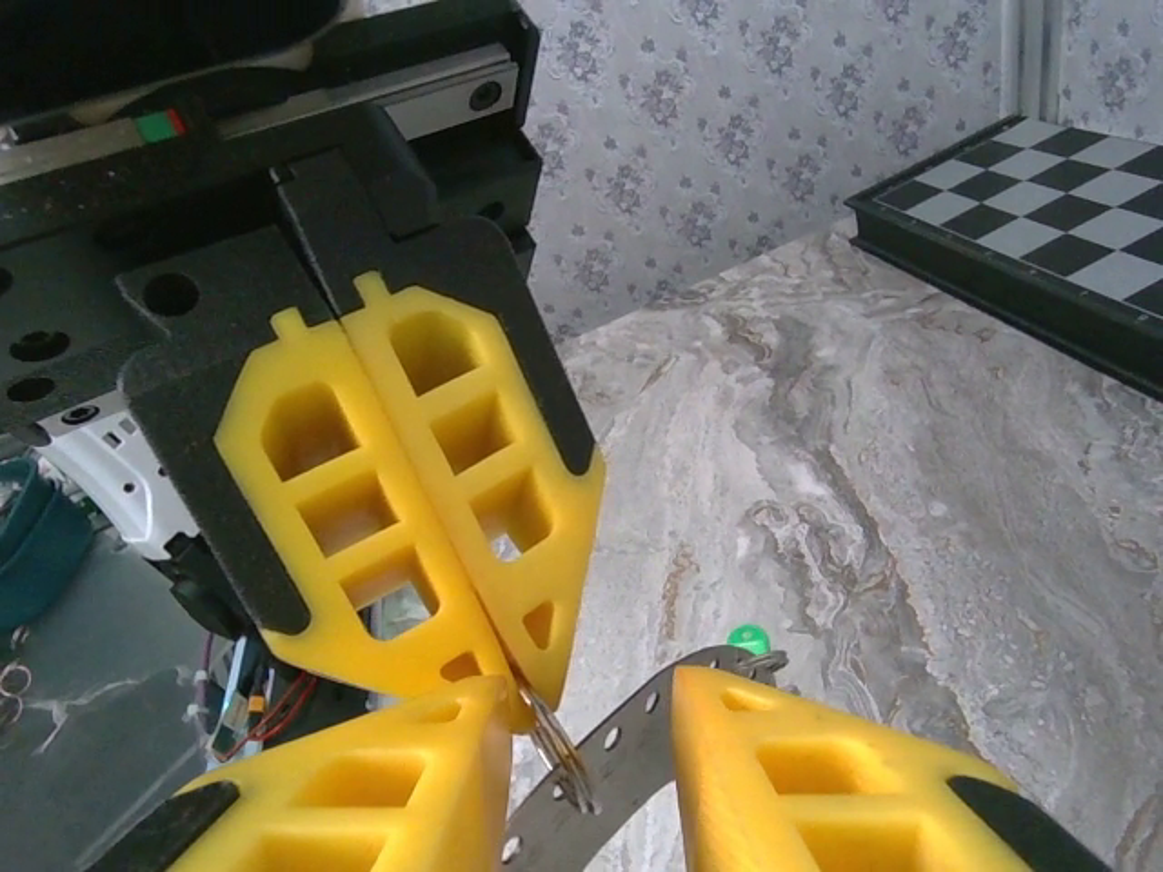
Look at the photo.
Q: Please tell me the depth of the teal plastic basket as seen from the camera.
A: 0.674m
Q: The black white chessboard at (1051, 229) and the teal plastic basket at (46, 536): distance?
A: 0.900m
